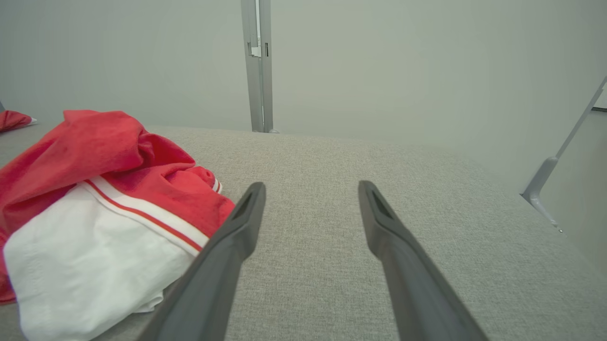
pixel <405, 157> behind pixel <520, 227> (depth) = 129 mm
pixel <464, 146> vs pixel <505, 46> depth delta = 159 mm
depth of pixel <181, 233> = 181 mm
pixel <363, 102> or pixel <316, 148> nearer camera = pixel <316, 148>
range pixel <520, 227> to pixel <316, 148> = 300 mm
